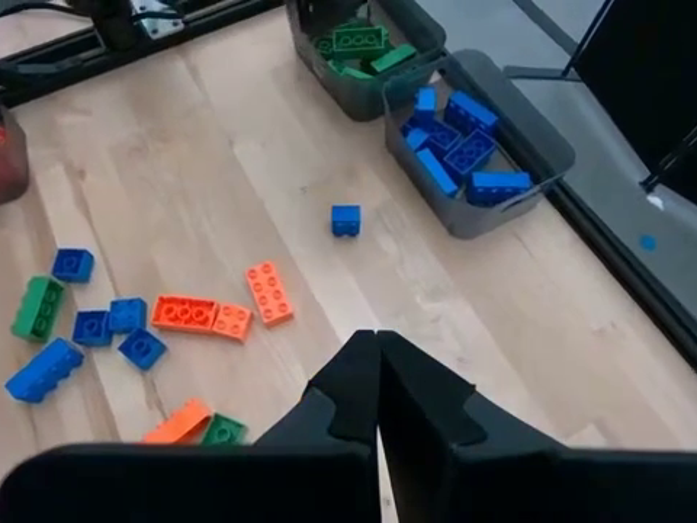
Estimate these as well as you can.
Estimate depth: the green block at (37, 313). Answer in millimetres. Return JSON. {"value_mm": 479}
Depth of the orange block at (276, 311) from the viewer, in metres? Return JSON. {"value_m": 0.488}
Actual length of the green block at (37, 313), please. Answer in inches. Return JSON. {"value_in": 2.6}
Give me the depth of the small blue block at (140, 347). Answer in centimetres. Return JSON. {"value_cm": 47.6}
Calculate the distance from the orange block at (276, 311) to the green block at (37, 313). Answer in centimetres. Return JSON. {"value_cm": 24.5}
